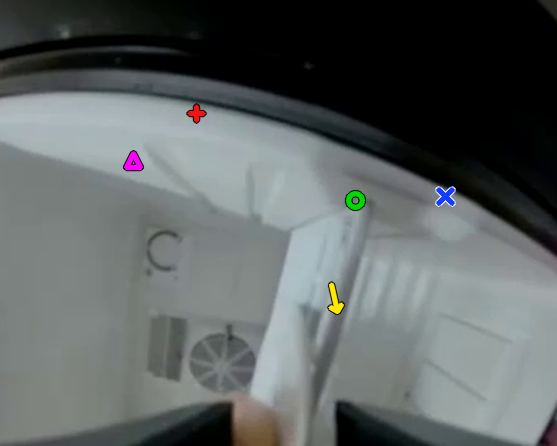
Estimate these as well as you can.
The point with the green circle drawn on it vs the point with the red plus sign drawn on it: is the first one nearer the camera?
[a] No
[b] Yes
[a] No
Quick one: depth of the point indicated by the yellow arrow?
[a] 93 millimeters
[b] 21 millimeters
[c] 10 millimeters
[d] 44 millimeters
[a] 93 millimeters
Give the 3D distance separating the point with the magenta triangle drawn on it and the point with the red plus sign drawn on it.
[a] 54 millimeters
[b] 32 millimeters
[a] 54 millimeters
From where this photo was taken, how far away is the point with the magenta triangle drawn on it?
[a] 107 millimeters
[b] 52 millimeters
[a] 107 millimeters
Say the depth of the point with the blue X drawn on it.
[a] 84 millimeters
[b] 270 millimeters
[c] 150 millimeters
[a] 84 millimeters
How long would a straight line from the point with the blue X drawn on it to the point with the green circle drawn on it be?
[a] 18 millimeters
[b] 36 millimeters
[b] 36 millimeters
